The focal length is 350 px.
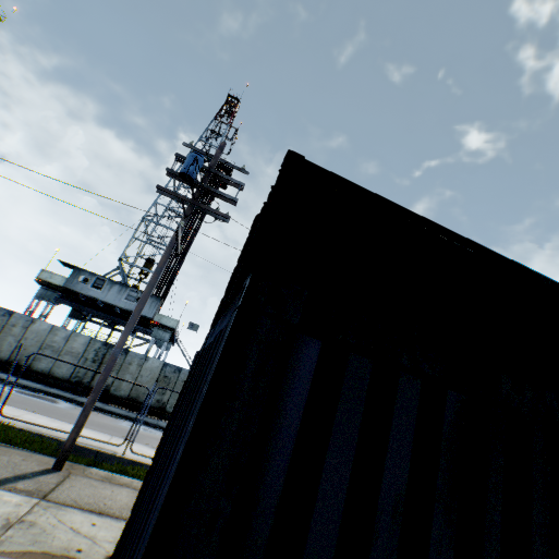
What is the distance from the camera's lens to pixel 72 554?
17.0 feet

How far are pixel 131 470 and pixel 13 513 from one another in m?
4.96

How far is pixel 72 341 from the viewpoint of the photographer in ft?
78.2

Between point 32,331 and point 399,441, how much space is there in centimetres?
2719

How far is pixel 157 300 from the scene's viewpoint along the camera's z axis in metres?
29.3

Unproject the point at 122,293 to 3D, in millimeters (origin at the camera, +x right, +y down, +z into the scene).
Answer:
(-12446, 953, 28745)

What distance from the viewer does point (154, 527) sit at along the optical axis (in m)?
1.34

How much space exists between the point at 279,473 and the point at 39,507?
6796 millimetres

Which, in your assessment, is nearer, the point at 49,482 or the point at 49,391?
the point at 49,482

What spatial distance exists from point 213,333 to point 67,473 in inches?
294

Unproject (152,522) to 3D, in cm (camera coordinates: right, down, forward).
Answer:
(-50, 96, 149)

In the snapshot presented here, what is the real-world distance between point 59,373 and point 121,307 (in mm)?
6555

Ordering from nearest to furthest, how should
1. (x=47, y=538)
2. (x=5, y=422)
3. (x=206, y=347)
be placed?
(x=206, y=347), (x=47, y=538), (x=5, y=422)

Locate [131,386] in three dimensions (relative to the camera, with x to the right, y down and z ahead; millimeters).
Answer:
(-9681, 6871, 24078)

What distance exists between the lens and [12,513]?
577 cm

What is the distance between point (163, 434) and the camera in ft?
19.8

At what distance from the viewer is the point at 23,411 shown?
43.4 feet

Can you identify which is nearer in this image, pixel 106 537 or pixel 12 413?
pixel 106 537

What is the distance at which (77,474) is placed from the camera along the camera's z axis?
27.7 ft

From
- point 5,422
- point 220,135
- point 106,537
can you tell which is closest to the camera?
point 106,537

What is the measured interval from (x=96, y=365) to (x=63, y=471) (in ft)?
56.0

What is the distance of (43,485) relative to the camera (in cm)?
721

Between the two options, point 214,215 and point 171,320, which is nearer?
point 214,215
